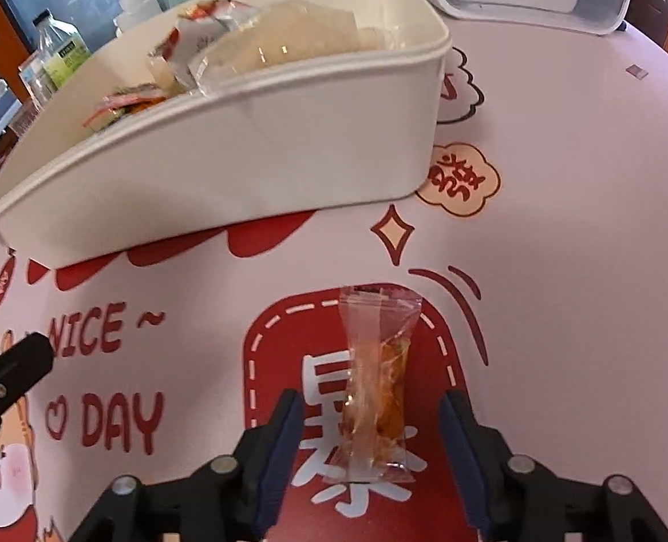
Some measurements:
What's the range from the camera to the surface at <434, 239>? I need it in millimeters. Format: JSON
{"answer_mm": 162}
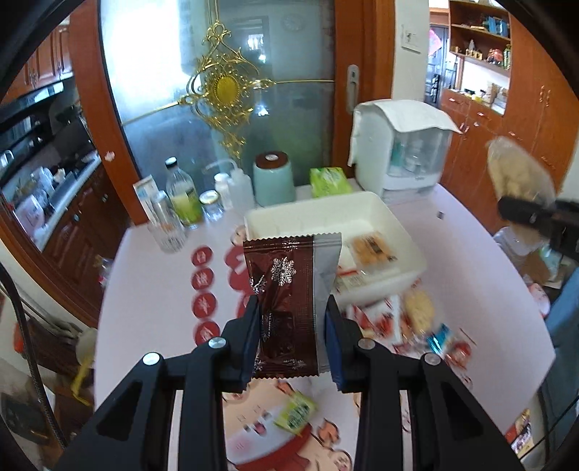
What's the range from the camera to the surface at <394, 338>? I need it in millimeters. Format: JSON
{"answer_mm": 332}
